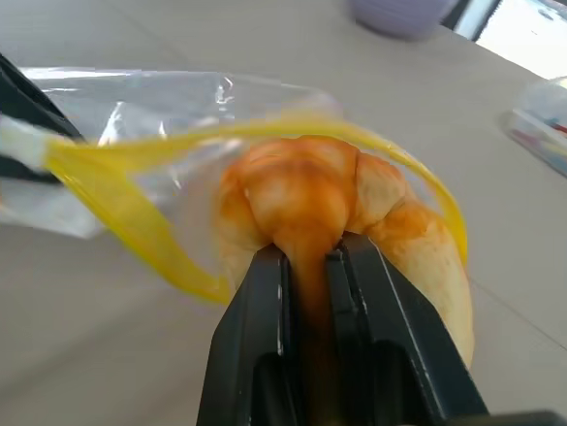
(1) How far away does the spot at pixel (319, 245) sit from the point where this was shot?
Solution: Approximately 0.080 meters.
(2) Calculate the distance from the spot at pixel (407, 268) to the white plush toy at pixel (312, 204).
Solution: There isn't a white plush toy in this view.
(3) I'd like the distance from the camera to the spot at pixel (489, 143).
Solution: That's 0.316 meters.
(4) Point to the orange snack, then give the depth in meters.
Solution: (304, 197), 0.084 meters
